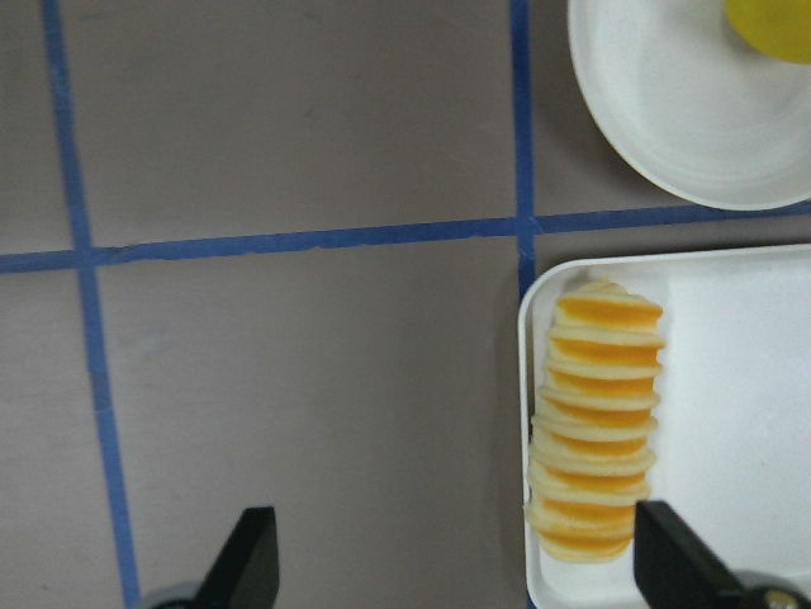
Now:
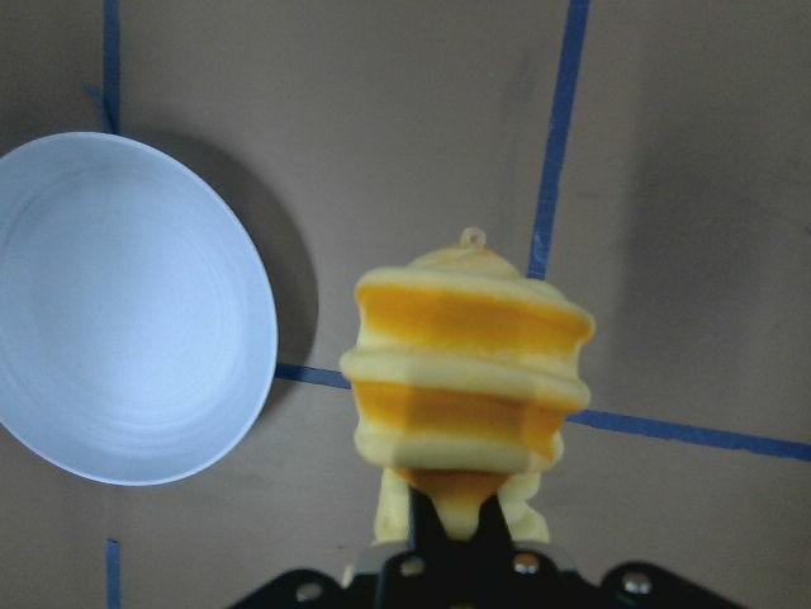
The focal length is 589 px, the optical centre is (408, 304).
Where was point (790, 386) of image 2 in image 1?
[340, 175]
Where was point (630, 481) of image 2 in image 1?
[223, 309]
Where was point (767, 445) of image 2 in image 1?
[339, 240]
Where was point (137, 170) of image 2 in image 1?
out of view
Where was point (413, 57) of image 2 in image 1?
out of view
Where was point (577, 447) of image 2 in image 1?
[160, 285]
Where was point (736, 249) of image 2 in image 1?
[248, 46]
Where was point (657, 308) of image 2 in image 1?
[192, 121]
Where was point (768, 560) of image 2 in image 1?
[379, 359]
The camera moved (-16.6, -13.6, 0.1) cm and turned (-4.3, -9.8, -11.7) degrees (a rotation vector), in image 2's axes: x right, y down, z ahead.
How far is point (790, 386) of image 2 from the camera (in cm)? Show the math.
Match in image 1: (340, 175)
Lens distortion: small
With the camera's turn undone = (340, 175) rotated by (4.3, 9.8, 11.7) degrees = (473, 127)
Parallax in x = 473 − 790 = -317 px
Pixels from centre = 473 − 408 = 65 px
Depth = (focal length × move right − pixels from centre × move ahead) / parallax = (589 × (-16.6) − 65 × 0.1) / (-317) = (-9777.4 − 6.5) / (-317) = -9783.9 / (-317) = 30.9 cm
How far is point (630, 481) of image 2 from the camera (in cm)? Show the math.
Match in image 1: (223, 309)
Lens distortion: small
With the camera's turn undone = (223, 309) rotated by (4.3, 9.8, 11.7) degrees = (335, 239)
Parallax in x = 335 − 630 = -295 px
Pixels from centre = 335 − 408 = -73 px
Depth = (focal length × move right − pixels from centre × move ahead) / parallax = (589 × (-16.6) − (-73) × 0.1) / (-295) = (-9777.4 − (-7.3)) / (-295) = -9770.1 / (-295) = 33.1 cm
